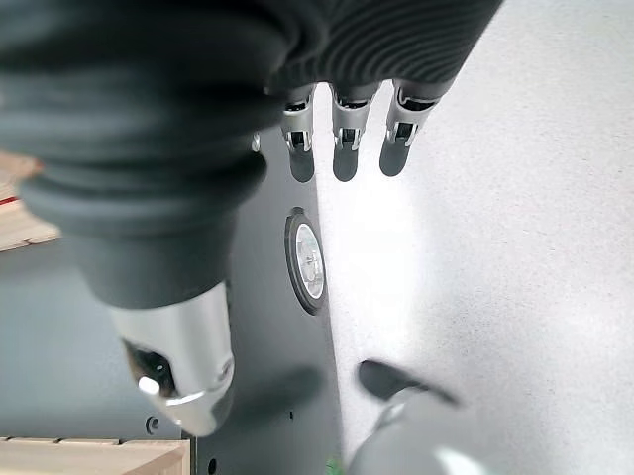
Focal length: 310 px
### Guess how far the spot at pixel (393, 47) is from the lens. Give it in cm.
7 centimeters

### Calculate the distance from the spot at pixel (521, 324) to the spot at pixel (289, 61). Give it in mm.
598 millimeters

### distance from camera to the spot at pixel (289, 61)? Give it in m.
0.07 meters

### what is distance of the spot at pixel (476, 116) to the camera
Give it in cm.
61 centimeters

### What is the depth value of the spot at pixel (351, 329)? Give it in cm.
59 centimeters

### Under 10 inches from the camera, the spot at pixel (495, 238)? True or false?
false

